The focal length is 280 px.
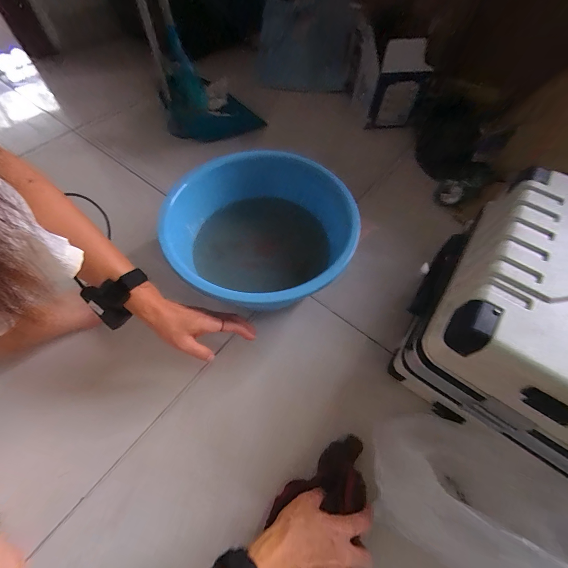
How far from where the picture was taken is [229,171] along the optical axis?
611 millimetres

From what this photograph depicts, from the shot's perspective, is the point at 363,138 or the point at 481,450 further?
the point at 363,138

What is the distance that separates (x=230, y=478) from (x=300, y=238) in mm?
464

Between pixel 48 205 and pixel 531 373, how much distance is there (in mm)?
568

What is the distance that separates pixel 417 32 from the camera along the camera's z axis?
63.8cm

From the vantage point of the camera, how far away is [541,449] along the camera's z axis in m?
0.344

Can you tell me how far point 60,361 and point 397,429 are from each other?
0.601 m

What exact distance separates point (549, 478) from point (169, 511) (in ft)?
1.786

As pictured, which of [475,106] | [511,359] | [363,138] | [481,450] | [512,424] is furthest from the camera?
[363,138]

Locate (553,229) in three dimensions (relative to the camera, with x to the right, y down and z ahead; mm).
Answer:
(343, -69, 354)

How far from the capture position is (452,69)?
2.183 feet

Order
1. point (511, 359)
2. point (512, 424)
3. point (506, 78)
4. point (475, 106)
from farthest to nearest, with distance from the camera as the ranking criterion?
1. point (475, 106)
2. point (506, 78)
3. point (512, 424)
4. point (511, 359)

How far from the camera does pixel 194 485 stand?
17.64 inches

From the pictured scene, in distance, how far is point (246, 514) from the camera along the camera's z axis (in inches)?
16.38

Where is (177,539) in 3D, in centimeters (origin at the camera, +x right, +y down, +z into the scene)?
(-15.8, 38.1, 41.4)

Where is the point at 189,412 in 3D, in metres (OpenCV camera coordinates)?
(-0.163, 0.223, 0.480)

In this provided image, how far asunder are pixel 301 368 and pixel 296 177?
0.388m

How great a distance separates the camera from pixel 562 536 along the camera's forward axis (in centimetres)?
34.1

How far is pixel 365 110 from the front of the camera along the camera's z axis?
0.915 m

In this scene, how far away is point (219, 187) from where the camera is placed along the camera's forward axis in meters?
0.622

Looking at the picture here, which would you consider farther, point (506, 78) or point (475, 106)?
point (475, 106)

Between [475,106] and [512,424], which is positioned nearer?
[512,424]

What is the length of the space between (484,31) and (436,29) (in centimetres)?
12.8
